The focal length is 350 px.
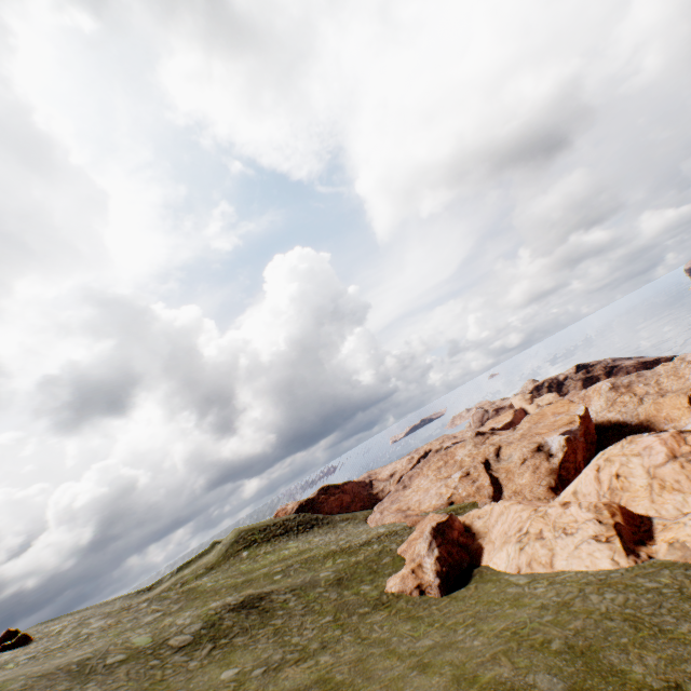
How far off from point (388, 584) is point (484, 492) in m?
22.6

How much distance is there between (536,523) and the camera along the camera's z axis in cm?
2502

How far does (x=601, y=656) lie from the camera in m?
11.4

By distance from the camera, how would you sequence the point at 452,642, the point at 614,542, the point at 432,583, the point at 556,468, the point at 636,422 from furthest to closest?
1. the point at 636,422
2. the point at 556,468
3. the point at 432,583
4. the point at 614,542
5. the point at 452,642

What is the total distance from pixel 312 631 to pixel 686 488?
25.5 m

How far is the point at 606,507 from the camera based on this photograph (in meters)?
21.4

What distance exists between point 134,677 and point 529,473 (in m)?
40.9

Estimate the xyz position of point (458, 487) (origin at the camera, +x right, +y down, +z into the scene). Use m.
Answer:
(15.93, 20.05, 48.78)

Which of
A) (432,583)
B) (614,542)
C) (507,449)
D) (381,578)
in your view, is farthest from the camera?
(507,449)

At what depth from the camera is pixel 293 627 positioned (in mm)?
21328

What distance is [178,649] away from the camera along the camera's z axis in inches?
784

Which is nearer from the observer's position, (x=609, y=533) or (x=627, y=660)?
(x=627, y=660)

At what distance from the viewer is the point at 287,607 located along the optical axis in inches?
960

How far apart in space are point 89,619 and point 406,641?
32837 mm

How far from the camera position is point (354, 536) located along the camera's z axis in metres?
44.1

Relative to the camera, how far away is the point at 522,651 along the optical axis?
12.5 metres

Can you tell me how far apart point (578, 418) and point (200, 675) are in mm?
51585

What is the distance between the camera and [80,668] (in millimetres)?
18094

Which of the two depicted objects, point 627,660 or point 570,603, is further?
point 570,603

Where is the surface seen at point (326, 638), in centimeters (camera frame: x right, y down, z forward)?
(-106, 1650, 1945)

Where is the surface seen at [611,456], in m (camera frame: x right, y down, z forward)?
(21.38, 8.89, 27.75)

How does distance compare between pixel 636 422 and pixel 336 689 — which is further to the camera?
pixel 636 422

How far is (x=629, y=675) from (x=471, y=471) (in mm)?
41860
